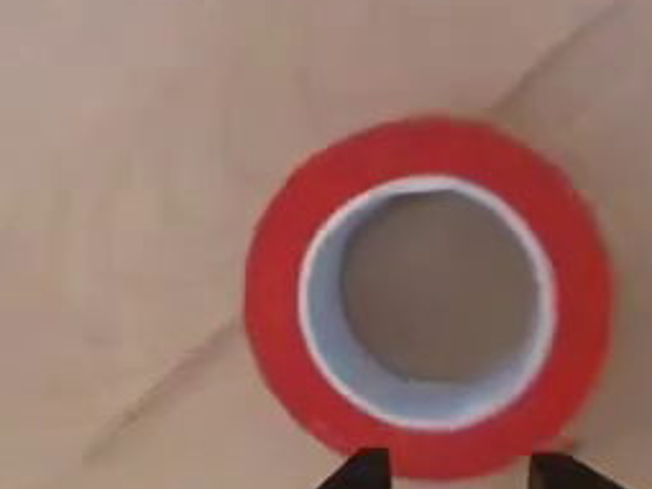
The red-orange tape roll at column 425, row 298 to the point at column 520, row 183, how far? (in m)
The distance from the red-orange tape roll at column 425, row 298 to the point at column 520, row 183 is 0.034m.
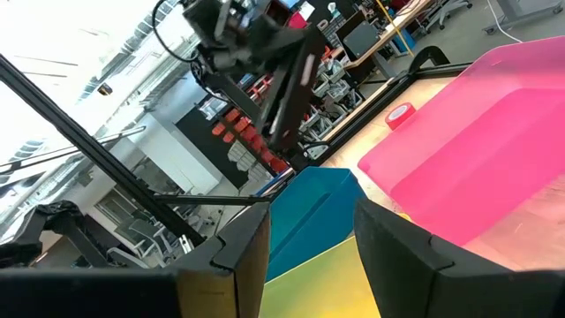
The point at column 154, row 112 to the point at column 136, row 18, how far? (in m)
The distance from the point at column 154, row 112 to the point at column 136, row 18 is 1.477m.
